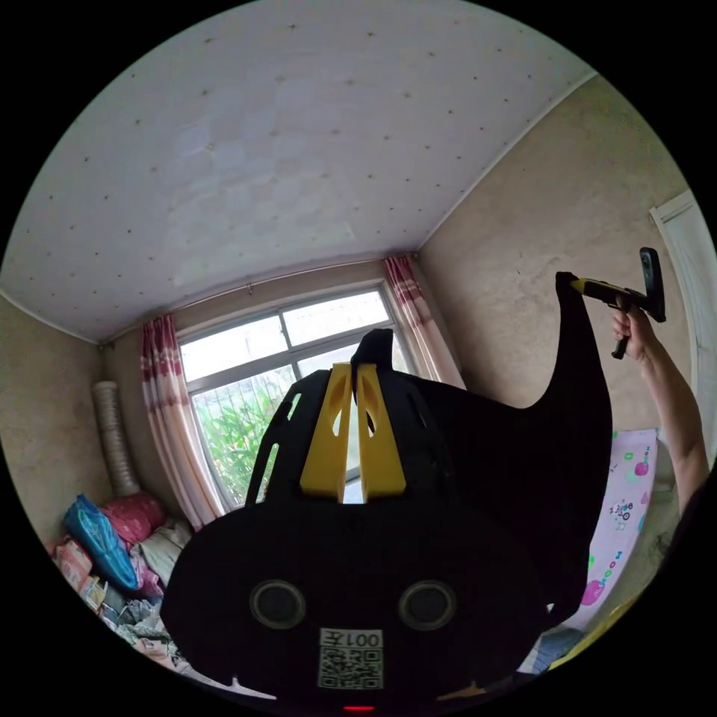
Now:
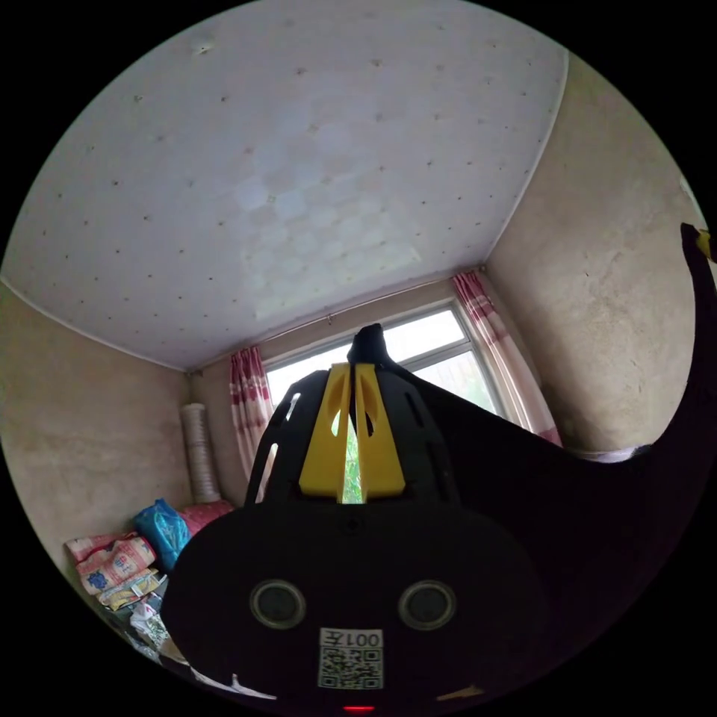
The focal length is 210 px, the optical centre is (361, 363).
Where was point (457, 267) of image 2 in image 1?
[390, 250]
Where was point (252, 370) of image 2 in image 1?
[164, 341]
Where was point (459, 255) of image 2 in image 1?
[394, 238]
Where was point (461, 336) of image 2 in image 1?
[385, 317]
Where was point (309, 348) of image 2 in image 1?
[227, 319]
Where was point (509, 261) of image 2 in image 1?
[443, 251]
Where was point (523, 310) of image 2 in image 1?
[450, 298]
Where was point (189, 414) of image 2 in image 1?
[101, 394]
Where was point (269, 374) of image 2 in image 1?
[183, 347]
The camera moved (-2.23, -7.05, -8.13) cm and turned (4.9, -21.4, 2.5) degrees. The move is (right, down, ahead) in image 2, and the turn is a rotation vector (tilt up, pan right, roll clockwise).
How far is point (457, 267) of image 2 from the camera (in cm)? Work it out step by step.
In image 1: (390, 250)
Lens distortion: too large to triangulate
Estimated depth ≈ 278.4 cm
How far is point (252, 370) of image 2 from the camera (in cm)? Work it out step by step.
In image 1: (164, 341)
Lens distortion: too large to triangulate
Estimated depth ≈ 266.6 cm
